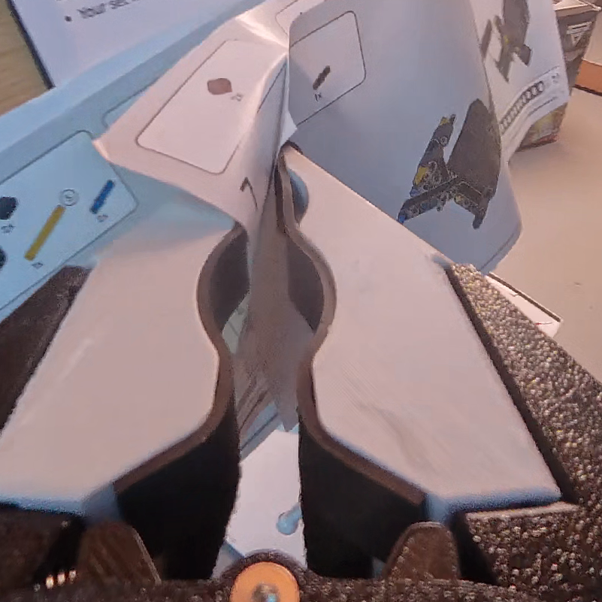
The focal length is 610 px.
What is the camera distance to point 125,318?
0.088 meters

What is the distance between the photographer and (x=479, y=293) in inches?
3.69

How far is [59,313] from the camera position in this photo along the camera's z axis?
0.289ft

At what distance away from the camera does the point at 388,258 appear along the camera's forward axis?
10.0 cm

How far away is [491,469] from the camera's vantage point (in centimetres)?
7.1

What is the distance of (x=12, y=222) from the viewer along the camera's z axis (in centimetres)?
15.9

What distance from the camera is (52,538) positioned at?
6.4 centimetres

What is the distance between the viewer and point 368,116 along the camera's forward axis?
0.599ft

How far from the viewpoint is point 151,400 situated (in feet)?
0.251
